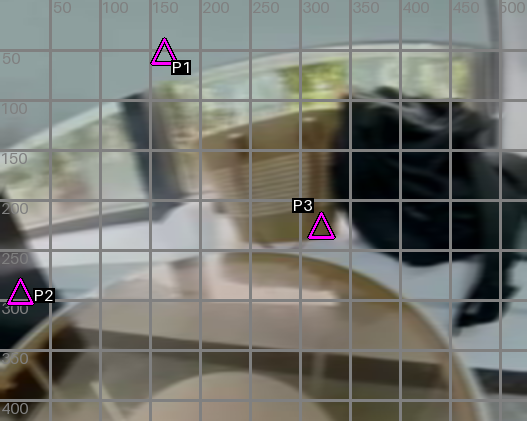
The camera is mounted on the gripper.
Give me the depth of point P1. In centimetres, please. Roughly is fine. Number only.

72

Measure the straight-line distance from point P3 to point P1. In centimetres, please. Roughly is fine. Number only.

56

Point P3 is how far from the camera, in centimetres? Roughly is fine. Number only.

69

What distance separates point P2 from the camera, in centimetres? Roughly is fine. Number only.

68

